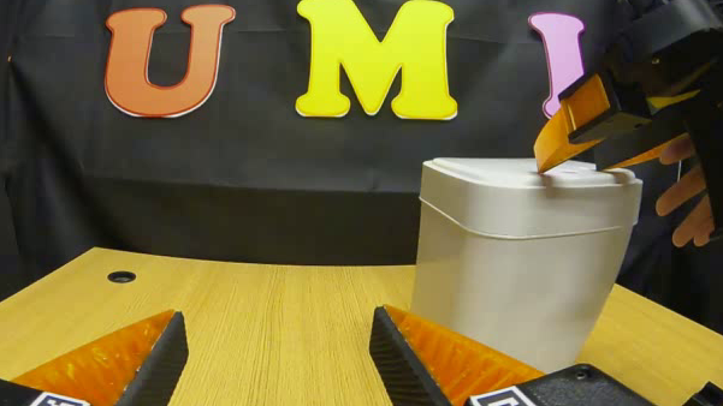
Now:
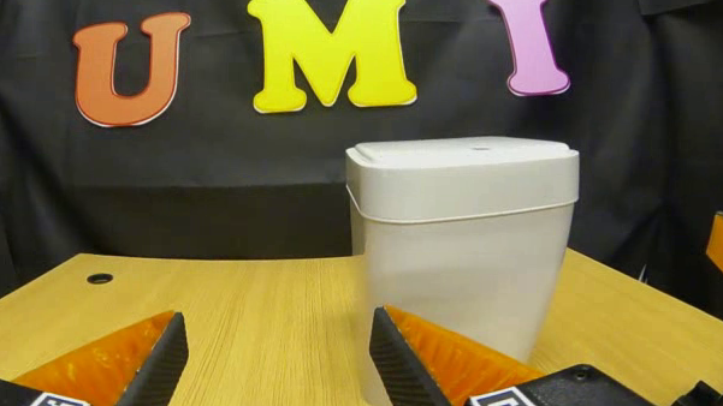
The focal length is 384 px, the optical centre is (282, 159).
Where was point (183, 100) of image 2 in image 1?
[221, 95]
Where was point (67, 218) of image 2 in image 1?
[82, 209]
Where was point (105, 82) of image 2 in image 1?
[138, 69]
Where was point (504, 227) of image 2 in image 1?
[585, 246]
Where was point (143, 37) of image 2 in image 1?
[183, 27]
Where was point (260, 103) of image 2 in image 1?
[302, 106]
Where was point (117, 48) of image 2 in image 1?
[154, 36]
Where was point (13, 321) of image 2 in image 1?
[29, 322]
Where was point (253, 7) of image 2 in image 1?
[302, 8]
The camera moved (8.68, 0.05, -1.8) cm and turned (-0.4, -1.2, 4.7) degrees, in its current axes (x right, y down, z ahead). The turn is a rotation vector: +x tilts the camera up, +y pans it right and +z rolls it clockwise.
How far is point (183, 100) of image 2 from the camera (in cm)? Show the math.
Match in image 1: (221, 95)
Lens distortion: too large to triangulate
Estimated depth ≈ 75.2 cm
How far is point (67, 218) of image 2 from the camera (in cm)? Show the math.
Match in image 1: (82, 209)
Lens distortion: too large to triangulate
Estimated depth ≈ 76.6 cm
